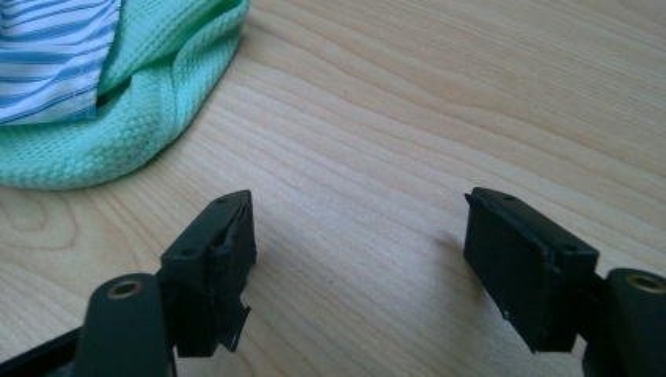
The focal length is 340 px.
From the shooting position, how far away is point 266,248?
4.22 inches

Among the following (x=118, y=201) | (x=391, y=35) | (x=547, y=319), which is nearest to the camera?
(x=547, y=319)

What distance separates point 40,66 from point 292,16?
10.7 cm

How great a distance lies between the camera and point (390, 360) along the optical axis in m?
0.092

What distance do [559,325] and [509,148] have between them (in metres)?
0.079

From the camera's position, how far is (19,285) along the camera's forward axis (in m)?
0.102

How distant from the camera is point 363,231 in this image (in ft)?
0.361

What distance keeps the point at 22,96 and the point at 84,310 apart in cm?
8.3

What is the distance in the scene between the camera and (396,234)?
109mm

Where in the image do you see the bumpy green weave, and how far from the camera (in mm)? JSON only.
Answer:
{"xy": [150, 101], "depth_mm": 125}

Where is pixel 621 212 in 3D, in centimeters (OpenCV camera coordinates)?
(9.6, 0.8, 11.3)

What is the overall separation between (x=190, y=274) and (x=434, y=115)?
108mm

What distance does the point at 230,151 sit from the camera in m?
0.126

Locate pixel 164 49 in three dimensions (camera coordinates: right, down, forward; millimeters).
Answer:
(-67, -55, 135)

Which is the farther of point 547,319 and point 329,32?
point 329,32

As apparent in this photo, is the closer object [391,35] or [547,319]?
[547,319]

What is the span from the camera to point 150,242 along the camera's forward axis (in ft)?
0.355

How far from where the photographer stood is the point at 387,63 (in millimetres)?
150
